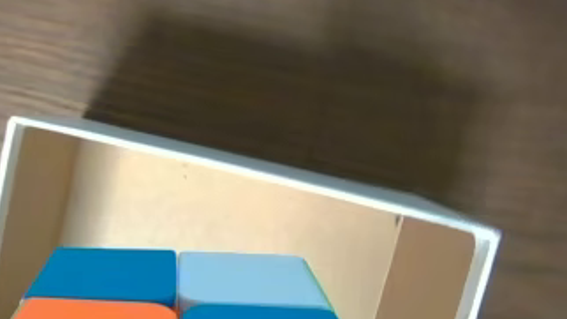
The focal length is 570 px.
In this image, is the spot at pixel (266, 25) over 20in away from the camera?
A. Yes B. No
B

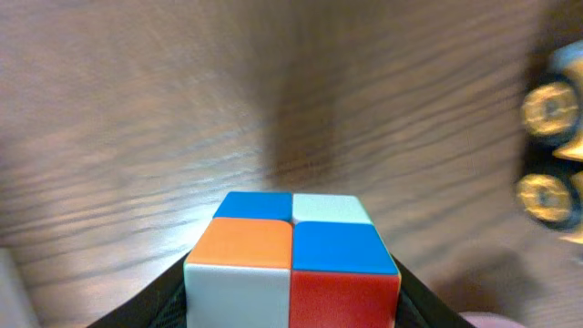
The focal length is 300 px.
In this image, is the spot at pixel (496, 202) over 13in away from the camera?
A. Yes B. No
B

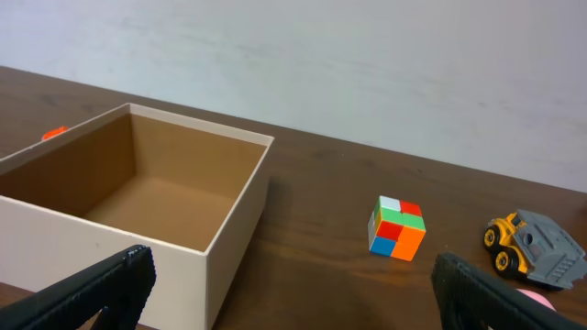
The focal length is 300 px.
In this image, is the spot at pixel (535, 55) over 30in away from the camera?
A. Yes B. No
B

